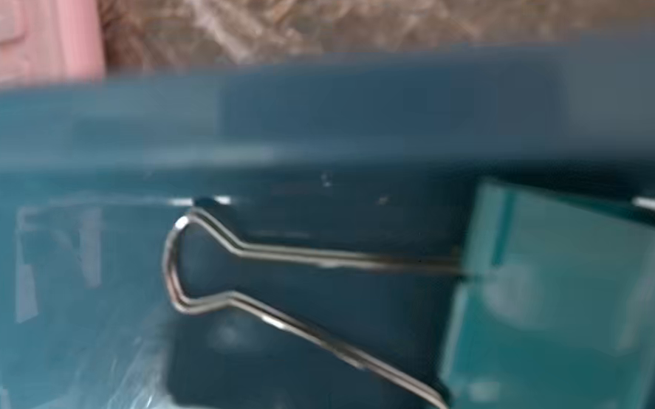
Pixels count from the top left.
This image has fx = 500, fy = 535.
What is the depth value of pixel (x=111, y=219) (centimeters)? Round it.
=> ~10cm
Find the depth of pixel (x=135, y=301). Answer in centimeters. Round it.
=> ~10cm
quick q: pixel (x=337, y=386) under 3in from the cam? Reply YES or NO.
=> NO
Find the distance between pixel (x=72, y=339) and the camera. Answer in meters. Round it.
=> ~0.11m
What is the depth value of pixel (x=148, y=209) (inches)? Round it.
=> ~4in
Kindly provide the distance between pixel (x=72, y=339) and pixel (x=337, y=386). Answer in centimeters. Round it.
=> ~6cm
